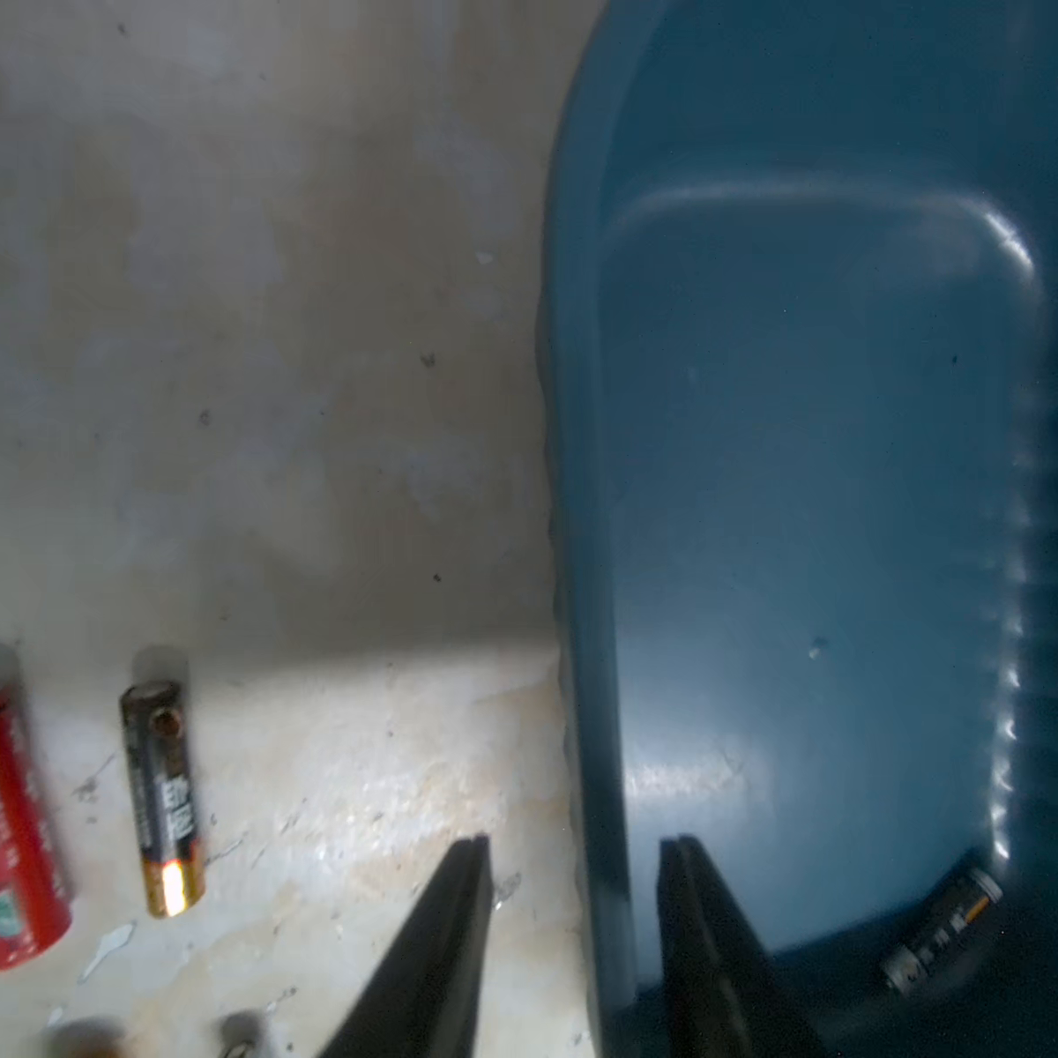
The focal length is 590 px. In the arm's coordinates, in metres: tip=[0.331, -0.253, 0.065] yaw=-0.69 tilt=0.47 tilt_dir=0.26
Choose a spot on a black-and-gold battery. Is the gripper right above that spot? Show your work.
Black-and-gold battery: pixel (155, 725)
Spot straight below the gripper: (533, 736)
Offset right in the image ≈ -0.074 m
Offset up in the image ≈ 0.014 m
Image right, in the arm's axes = (cos(yaw), sin(yaw)) = (cos(-0.69), sin(-0.69)) = (0.771, -0.637)
Image up, in the arm's axes = (-sin(yaw), cos(yaw)) = (0.637, 0.771)
Move = offset right × image right + offset up × image up = -0.074 × (0.771, -0.637) + 0.014 × (0.637, 0.771) = (-0.048, 0.058) m
New position = tip + move = (0.331, -0.253) + (-0.048, 0.058) = (0.283, -0.195) m
Length of the move = √((-0.048)² + 0.058²) = 0.075 m
Lined up (within 0.02 m)? 0.075 ≥ 0.02, so no
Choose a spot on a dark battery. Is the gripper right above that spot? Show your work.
Dark battery: pixel (955, 909)
Spot straight below the gripper: (533, 736)
Offset right in the image ≈ 0.121 m
Offset up in the image ≈ -0.059 m
Image right, in the arm's axes = (cos(yaw), sin(yaw)) = (cos(-0.69), sin(-0.69)) = (0.771, -0.637)
Image up, in the arm's axes = (-sin(yaw), cos(yaw)) = (0.637, 0.771)
Move = offset right × image right + offset up × image up = 0.121 × (0.771, -0.637) + (-0.059) × (0.637, 0.771) = (0.056, -0.123) m
New position = tip + move = (0.331, -0.253) + (0.056, -0.123) = (0.387, -0.376) m
Length of the move = √(0.056² + (-0.123)²) = 0.135 m
Lined up (within 0.02 m)? 0.135 ≥ 0.02, so no
